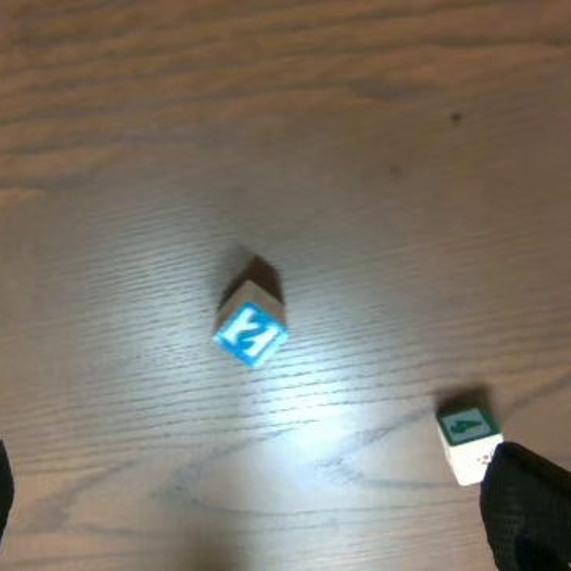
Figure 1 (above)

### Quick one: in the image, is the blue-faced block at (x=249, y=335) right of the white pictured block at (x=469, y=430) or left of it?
Left

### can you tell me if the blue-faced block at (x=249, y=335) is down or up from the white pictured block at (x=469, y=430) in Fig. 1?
Up

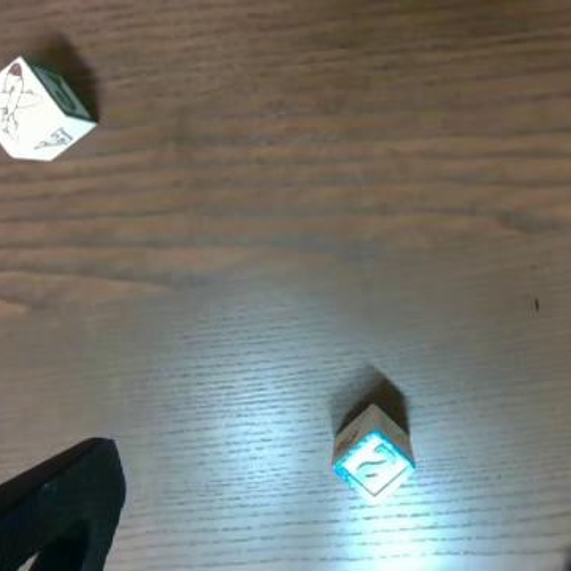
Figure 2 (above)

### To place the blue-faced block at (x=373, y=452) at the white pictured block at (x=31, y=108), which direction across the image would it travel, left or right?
Left

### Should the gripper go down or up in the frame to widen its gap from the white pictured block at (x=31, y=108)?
Down

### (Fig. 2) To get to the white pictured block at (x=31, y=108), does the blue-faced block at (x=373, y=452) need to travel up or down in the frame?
Up

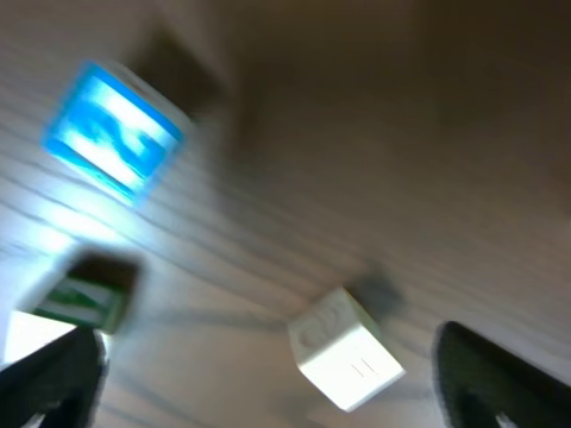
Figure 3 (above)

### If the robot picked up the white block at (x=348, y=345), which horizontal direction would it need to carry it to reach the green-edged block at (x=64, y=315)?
Left

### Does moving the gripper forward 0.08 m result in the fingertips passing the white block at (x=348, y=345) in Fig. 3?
Yes

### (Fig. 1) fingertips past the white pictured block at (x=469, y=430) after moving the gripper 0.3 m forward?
Yes

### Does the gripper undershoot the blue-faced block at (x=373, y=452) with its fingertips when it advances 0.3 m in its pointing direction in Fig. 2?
No

